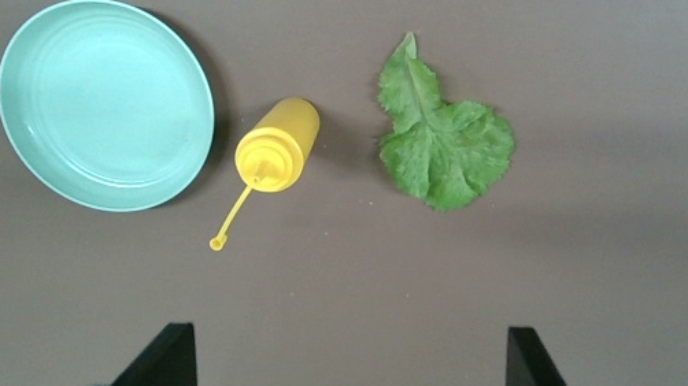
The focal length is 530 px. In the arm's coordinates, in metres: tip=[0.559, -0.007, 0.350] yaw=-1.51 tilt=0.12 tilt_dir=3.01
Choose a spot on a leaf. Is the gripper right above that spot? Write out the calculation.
Leaf: at (447, 151)
Where the gripper would land: (384, 124)
Error right in the picture ≈ 0.060 m
Error up in the picture ≈ -0.025 m
Picture right, in the arm's axes = (cos(yaw), sin(yaw)) = (cos(-1.51), sin(-1.51)) = (0.061, -0.998)
Picture up, in the arm's axes = (-sin(yaw), cos(yaw)) = (0.998, 0.061)
Move = error right * picture right + error up * picture up = 0.060 * (0.061, -0.998) + (-0.025) * (0.998, 0.061) = (-0.021, -0.061) m
New position = tip + move = (0.559, -0.007) + (-0.021, -0.061) = (0.538, -0.068) m
Length of the move = sqrt((-0.021)^2 + (-0.061)^2) = 0.065 m
Lined up (within 0.02 m)? 0.065 >= 0.02, so no
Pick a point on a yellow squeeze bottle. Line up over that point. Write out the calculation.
Yellow squeeze bottle: at (273, 151)
Where the gripper would land: (384, 124)
Error right in the picture ≈ -0.071 m
Error up in the picture ≈ 0.011 m (measured in the arm's xy plane; from this camera angle, the point appears below the landing spot)
Picture right, in the arm's axes = (cos(yaw), sin(yaw)) = (cos(-1.51), sin(-1.51)) = (0.061, -0.998)
Picture up, in the arm's axes = (-sin(yaw), cos(yaw)) = (0.998, 0.061)
Move = error right * picture right + error up * picture up = -0.071 * (0.061, -0.998) + 0.011 * (0.998, 0.061) = (0.007, 0.072) m
New position = tip + move = (0.559, -0.007) + (0.007, 0.072) = (0.566, 0.065) m
Length of the move = sqrt(0.007^2 + 0.072^2) = 0.072 m
Lined up before moving (within 0.02 m)? 0.072 >= 0.02, so no
